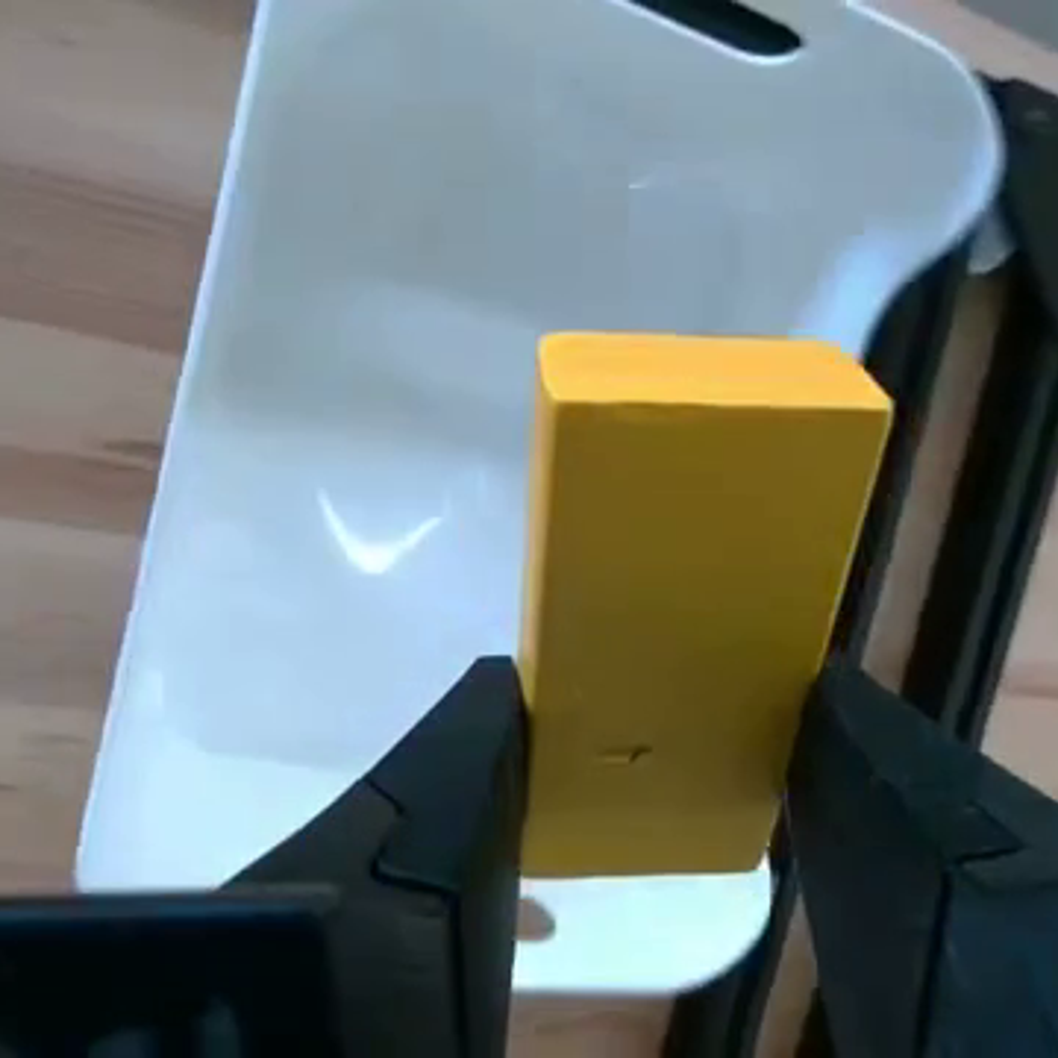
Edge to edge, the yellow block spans 3 cm.
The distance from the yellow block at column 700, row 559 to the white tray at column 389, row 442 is 17 cm.
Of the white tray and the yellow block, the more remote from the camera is the white tray.
